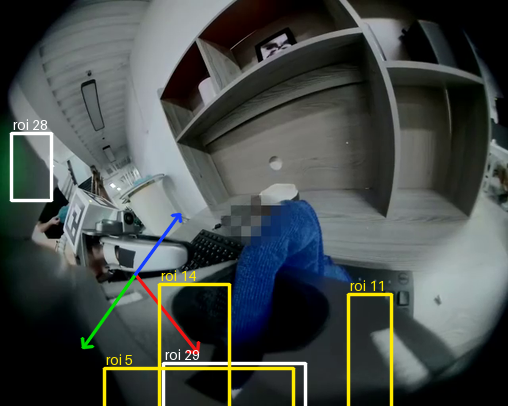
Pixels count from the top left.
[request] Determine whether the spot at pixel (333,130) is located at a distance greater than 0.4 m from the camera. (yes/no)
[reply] No.
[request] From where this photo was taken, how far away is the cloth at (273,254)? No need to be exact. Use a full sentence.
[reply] The cloth at (273,254) sits 0.07 m from the camera.
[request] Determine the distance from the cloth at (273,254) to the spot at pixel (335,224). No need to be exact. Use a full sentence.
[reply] Taking depth into account, the cloth at (273,254) and the spot at pixel (335,224) are 0.22 m apart.
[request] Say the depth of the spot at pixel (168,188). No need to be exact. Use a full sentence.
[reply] The spot at pixel (168,188) appears at a camera distance of 1.40 m.
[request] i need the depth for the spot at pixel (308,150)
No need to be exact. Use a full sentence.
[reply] The spot at pixel (308,150) is at a depth of 0.32 m.
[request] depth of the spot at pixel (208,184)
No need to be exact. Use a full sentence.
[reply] The spot at pixel (208,184) lies at roughly 0.54 m from the camera.
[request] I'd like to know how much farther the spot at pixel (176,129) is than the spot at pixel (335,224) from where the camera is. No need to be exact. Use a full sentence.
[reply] The spot at pixel (176,129) is more remote from the camera than the spot at pixel (335,224) by 0.18 m.
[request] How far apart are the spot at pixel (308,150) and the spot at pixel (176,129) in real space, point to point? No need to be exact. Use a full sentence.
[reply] A string stretched from the spot at pixel (308,150) to the spot at pixel (176,129) would measure 0.52 m.
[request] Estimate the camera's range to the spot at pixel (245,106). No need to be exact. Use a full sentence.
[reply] Seen from the camera, the spot at pixel (245,106) lies at a depth of 0.31 m.
